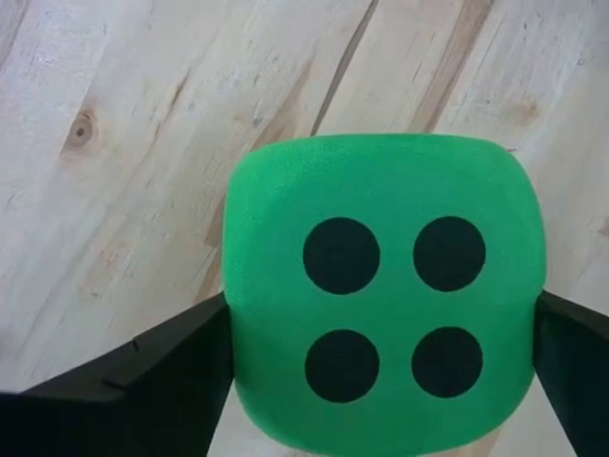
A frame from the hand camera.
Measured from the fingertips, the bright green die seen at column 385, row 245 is 25 mm away.
